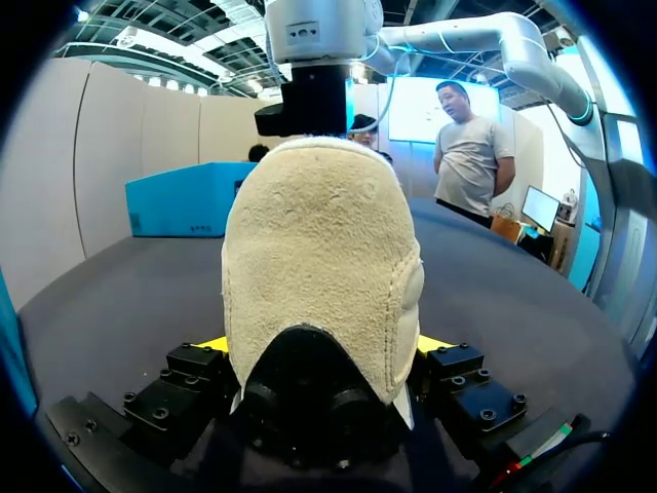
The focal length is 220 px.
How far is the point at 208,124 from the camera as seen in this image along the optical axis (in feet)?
6.216

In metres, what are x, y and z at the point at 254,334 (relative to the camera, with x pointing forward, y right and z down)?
(0.062, -0.023, 0.026)

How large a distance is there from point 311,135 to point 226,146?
2521 mm

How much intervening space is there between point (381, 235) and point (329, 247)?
0.052ft

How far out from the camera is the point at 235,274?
66 millimetres

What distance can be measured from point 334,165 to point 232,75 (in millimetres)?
5769

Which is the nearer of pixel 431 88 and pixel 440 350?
pixel 440 350

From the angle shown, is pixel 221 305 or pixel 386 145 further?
pixel 386 145

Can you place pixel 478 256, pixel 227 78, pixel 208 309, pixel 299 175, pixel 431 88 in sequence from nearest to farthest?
pixel 299 175, pixel 208 309, pixel 478 256, pixel 431 88, pixel 227 78

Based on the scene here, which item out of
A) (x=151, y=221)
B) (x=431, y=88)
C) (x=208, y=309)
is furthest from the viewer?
(x=431, y=88)

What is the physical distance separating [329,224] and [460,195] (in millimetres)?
1145

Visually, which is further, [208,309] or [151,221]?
[151,221]

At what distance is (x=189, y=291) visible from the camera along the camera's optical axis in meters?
0.200

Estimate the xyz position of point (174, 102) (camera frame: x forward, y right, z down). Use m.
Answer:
(1.363, -1.519, -1.486)

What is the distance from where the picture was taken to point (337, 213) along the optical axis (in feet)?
0.202

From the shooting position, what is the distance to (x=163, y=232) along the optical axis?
379mm

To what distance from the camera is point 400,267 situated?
0.063 metres

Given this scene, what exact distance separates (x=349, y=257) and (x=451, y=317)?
0.160 metres

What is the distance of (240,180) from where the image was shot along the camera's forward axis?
0.436 m

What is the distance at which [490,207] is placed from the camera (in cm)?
88.9

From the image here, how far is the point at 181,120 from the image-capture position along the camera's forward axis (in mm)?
1555

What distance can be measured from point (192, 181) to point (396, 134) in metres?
1.872

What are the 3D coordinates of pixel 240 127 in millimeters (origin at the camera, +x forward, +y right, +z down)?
(2184, -1044, -1501)
